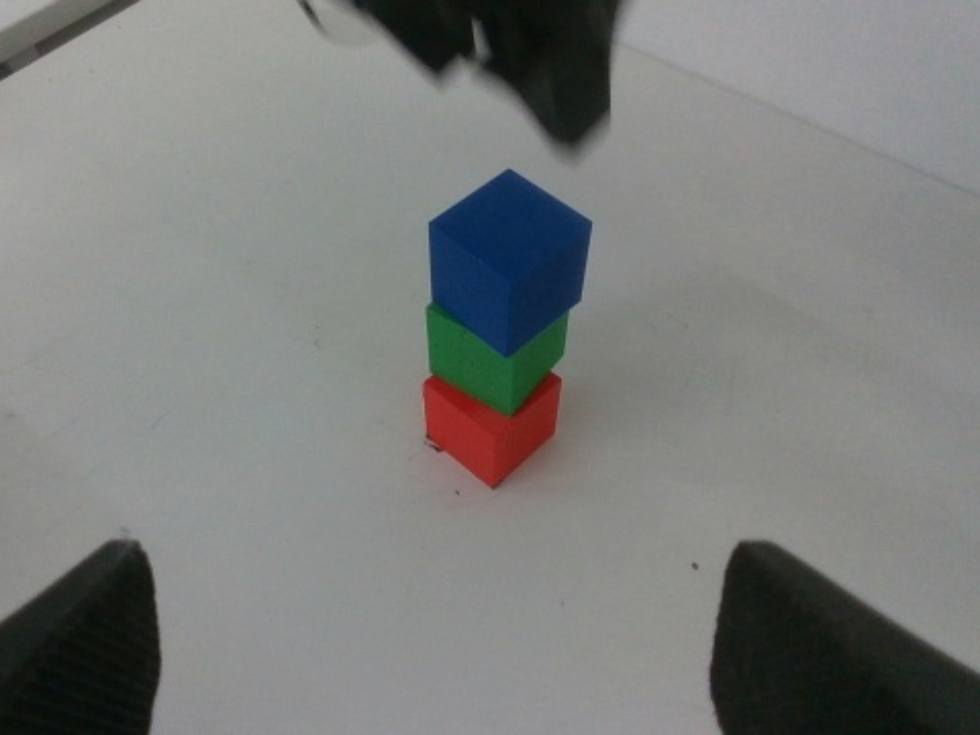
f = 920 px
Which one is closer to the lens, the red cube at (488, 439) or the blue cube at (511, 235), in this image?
the blue cube
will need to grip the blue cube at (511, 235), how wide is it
2.7 inches
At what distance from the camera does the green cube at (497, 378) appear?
16.5 inches
